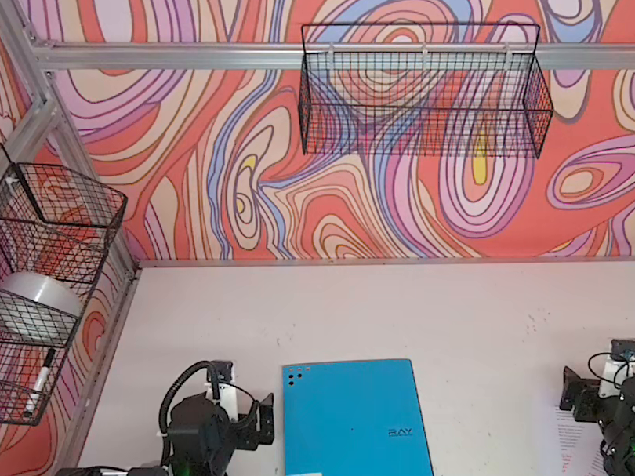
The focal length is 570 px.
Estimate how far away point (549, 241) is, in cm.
125.7
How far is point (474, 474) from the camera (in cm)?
93.4
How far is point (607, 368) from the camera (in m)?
0.873
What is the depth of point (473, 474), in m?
0.934
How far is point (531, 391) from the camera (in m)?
1.029
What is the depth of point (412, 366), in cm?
106.5
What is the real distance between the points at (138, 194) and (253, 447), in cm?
58.8
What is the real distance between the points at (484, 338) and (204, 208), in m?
0.624
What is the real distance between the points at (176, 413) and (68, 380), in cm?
41.7
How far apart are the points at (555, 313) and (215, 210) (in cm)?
72.1
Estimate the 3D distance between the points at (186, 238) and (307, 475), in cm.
60.5
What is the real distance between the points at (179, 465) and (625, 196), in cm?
97.4
